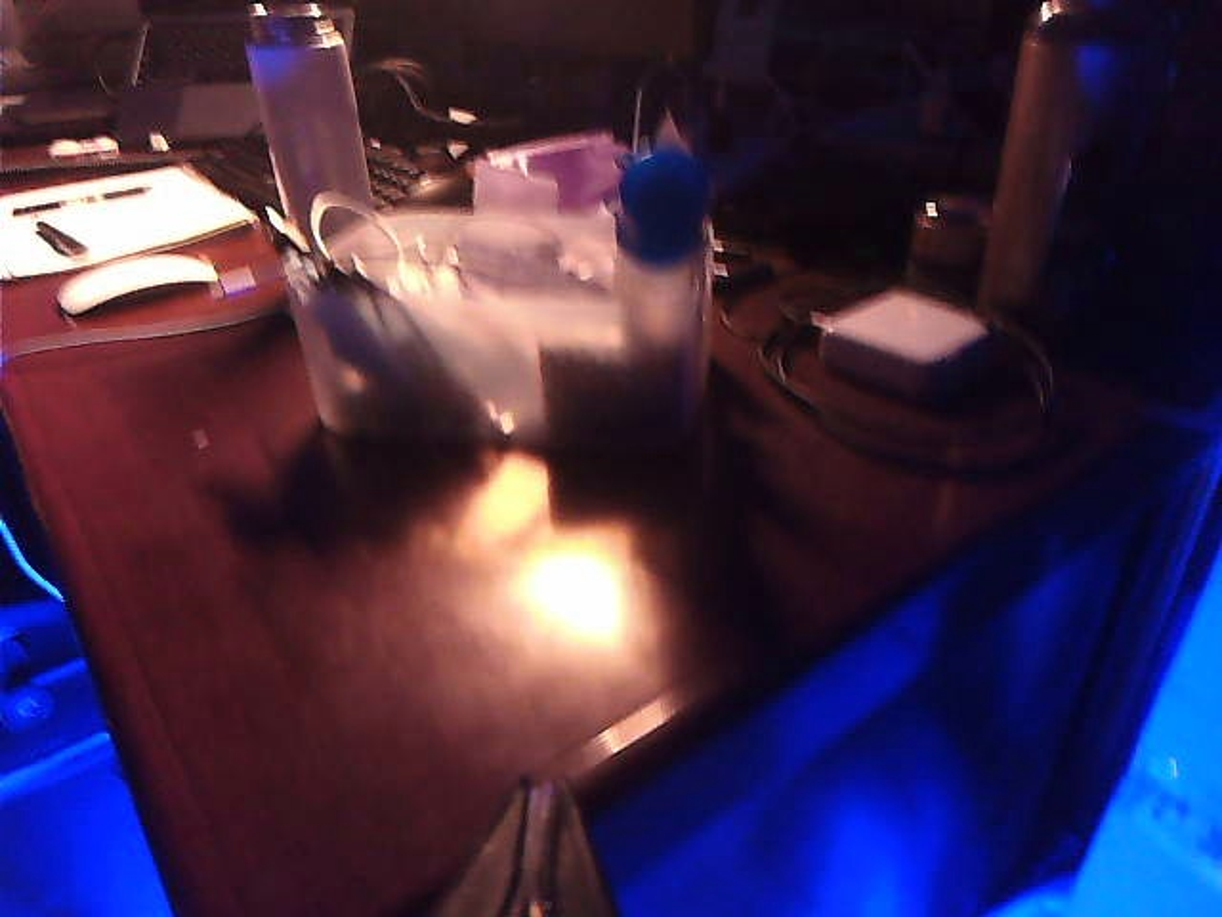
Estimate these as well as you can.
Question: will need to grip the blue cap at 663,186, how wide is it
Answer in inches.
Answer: Approximately 1.4 in.

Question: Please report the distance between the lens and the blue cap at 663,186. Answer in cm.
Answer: Approximately 35.6 cm.

